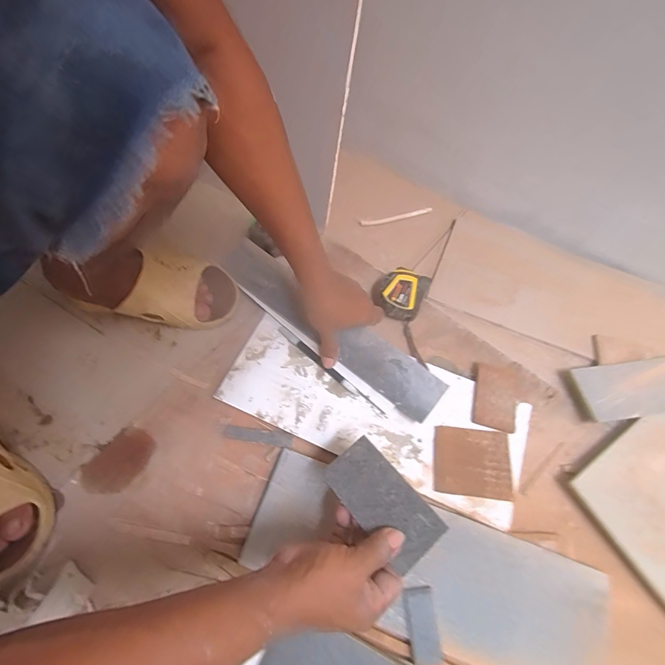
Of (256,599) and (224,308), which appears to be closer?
(256,599)

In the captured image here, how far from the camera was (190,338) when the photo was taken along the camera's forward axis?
1.759 feet

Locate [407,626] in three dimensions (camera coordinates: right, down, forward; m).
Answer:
(0.078, 0.308, 0.373)

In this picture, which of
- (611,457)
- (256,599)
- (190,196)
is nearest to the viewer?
(256,599)

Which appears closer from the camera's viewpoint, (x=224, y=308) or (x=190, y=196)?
(x=224, y=308)

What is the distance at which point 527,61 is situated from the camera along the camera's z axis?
15.17 inches

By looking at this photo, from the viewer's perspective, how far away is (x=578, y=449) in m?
0.48

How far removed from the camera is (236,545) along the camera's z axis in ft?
1.34

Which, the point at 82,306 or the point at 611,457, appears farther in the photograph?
the point at 82,306

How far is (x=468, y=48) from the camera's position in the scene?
43.1 cm

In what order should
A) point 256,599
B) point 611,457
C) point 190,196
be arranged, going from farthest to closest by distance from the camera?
1. point 190,196
2. point 611,457
3. point 256,599

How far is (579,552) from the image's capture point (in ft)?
1.36

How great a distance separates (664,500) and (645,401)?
12.6 centimetres

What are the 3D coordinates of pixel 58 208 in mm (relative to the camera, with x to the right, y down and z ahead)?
(-175, -79, 228)

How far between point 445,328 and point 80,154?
48.3cm

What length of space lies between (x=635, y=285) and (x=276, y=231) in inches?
24.25

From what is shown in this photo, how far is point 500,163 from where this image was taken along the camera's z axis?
0.55 meters

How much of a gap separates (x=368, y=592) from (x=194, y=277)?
43.8 centimetres

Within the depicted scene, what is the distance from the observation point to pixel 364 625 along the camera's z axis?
11.42 inches

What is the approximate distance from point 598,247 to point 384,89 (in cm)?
44.3

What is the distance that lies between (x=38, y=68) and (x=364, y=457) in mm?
378

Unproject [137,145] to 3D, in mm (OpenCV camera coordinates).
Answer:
(-108, -104, 197)

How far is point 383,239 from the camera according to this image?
25.15 inches
